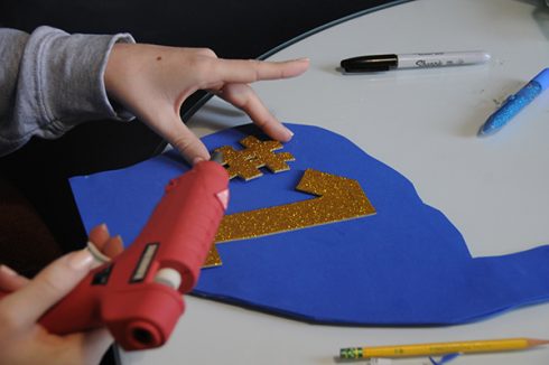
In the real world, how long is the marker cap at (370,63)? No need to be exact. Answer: 54 mm
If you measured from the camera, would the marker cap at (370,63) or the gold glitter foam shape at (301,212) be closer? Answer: The gold glitter foam shape
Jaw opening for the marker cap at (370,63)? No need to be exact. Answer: 14 mm
